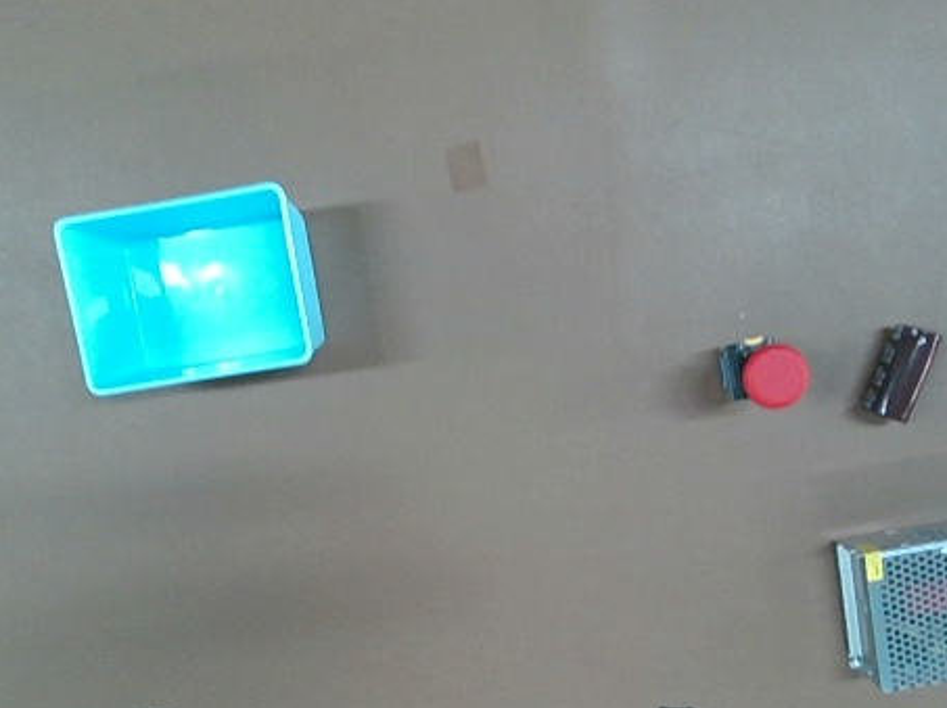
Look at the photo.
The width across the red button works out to 4 cm.
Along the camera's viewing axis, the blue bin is 56 cm out.
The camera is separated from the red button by 48 cm.
